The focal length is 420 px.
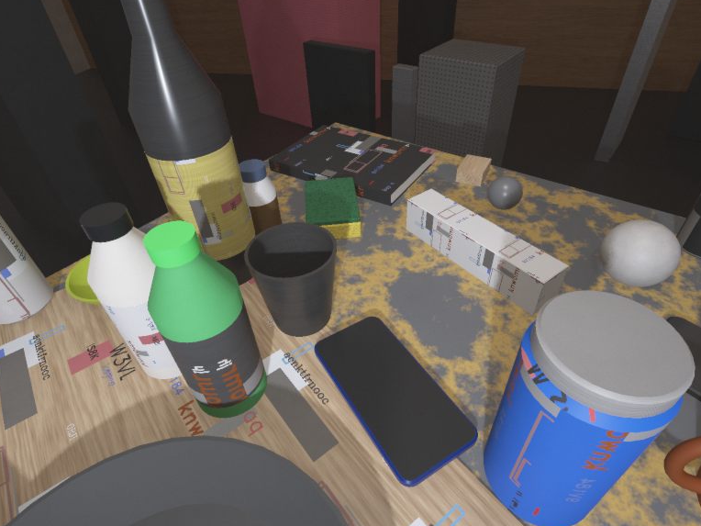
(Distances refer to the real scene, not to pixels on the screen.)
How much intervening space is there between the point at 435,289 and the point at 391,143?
0.314 metres

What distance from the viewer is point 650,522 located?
26.5 centimetres

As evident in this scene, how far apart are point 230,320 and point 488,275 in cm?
26.9

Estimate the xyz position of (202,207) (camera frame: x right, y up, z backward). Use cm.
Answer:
(-13.5, 5.1, -38.1)

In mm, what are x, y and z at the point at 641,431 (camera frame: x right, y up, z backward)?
(126, -73, -178)

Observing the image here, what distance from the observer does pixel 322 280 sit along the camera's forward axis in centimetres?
34.8

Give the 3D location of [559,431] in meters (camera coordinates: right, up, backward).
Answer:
(0.100, -0.080, -0.197)

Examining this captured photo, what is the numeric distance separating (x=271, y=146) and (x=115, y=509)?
7.575 feet

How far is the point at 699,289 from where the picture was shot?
41.6 cm

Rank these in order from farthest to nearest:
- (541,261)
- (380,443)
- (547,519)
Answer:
(541,261)
(380,443)
(547,519)

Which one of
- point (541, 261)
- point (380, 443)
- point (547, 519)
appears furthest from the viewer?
point (541, 261)

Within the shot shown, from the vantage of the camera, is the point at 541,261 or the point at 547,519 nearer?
the point at 547,519

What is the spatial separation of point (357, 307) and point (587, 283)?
241 millimetres

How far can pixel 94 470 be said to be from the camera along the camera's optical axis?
0.263 meters

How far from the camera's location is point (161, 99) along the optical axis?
1.059ft

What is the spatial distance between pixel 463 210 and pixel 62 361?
426mm

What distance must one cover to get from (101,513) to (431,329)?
0.286 metres

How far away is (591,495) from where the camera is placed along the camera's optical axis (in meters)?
0.224

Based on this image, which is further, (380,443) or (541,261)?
(541,261)

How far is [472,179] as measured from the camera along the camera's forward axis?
58.4 cm

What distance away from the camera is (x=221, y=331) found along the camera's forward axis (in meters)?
0.277

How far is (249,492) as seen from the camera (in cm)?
27.4
